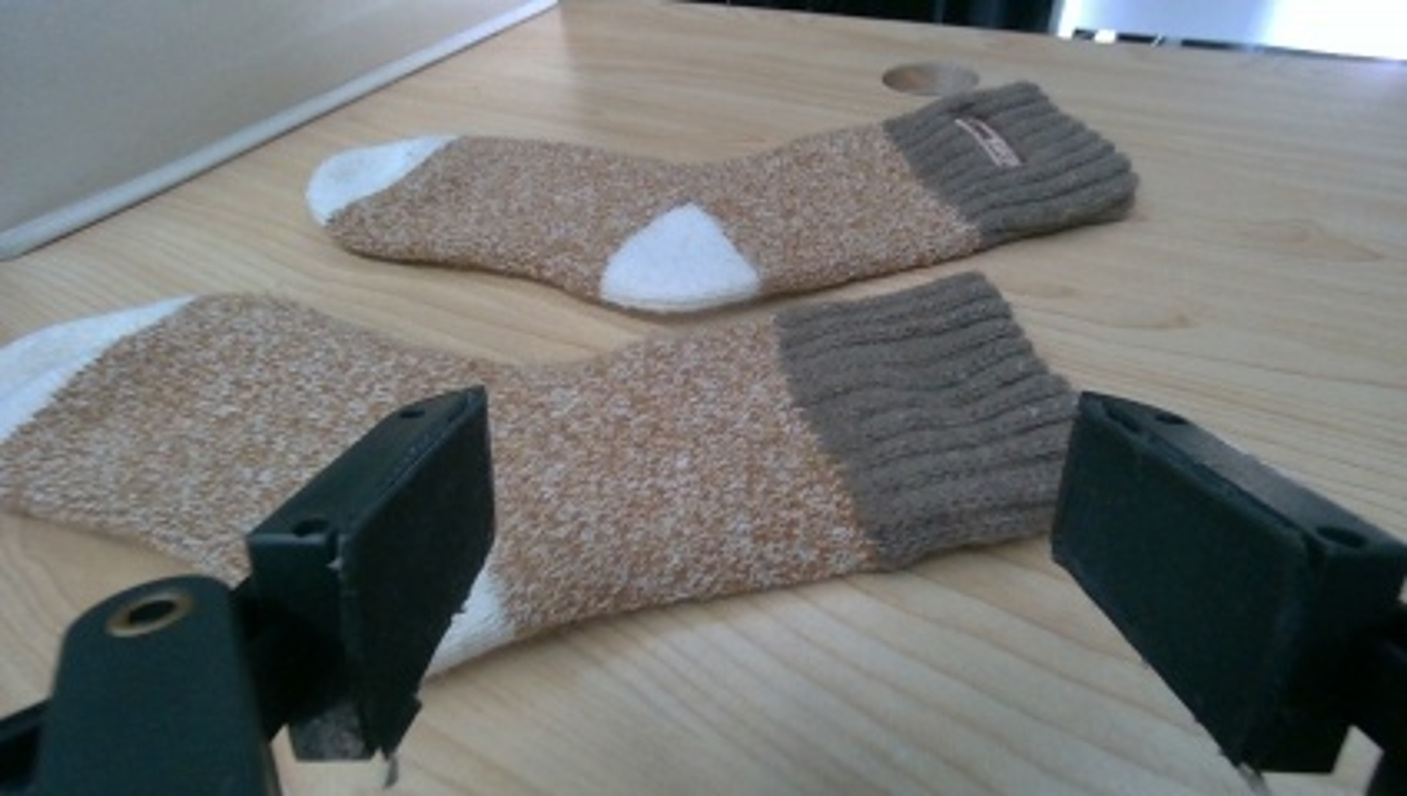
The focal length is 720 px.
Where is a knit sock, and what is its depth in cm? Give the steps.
Pixel: (658, 237)
Edges: (340, 244), (1130, 172)
Span in the image = sqrt((1130 - 340)^2 + (244 - 172)^2) = 793 px
Actual span ≈ 29.6 cm
Depth = focal length * actual span / span in the image = 720 * 29.6 / 793 = 26.9 cm
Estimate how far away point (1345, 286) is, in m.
0.22
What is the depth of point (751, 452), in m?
0.18
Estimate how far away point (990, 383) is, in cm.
17.7
